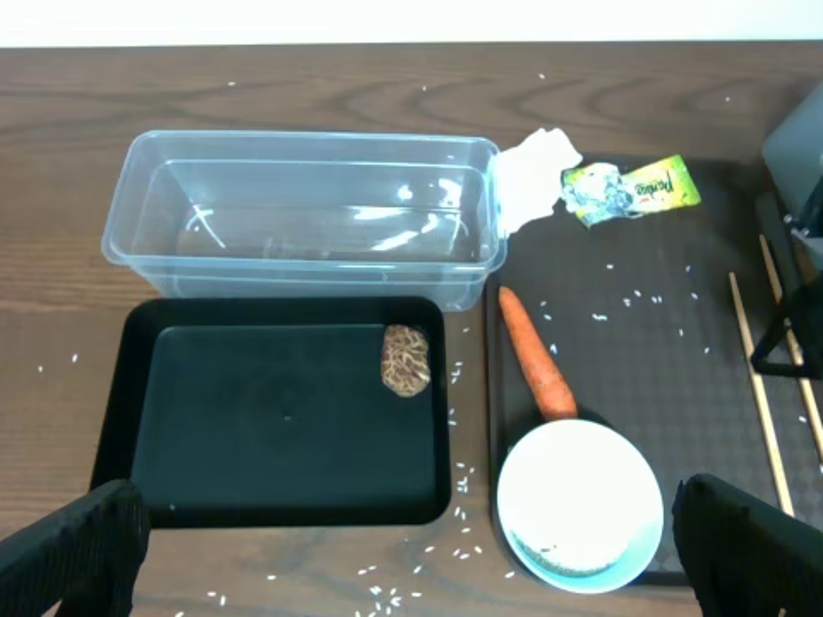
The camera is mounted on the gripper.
tool tip to the tray at (x=261, y=436) along axis - 12 in
the tray at (x=261, y=436) lateral position vs fingertips - 5 in to the left
